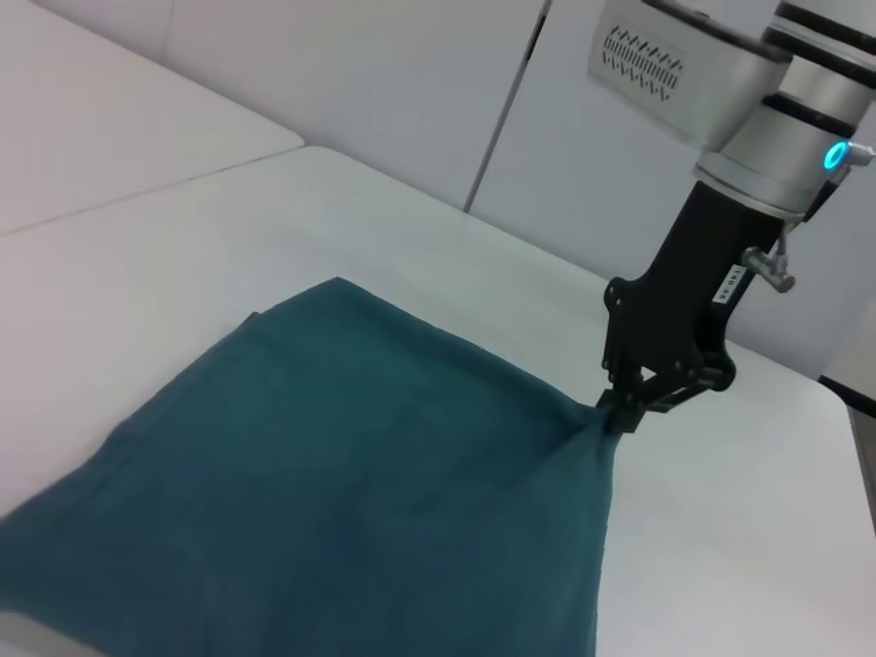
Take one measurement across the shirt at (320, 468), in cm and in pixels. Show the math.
Physical size ~ 29.7 cm
Opposite edges: (77, 468), (612, 468)
Size in pixels = 612 - 77 = 535 px
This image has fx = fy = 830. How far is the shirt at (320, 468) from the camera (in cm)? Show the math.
Depth = focal length * physical size / size in pixels = 830 * 29.7 / 535 = 46.1 cm
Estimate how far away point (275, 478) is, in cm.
40.7
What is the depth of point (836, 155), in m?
0.360
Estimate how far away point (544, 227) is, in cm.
82.0
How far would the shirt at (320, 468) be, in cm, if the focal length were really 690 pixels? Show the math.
Depth = focal length * physical size / size in pixels = 690 * 29.7 / 535 = 38.3 cm
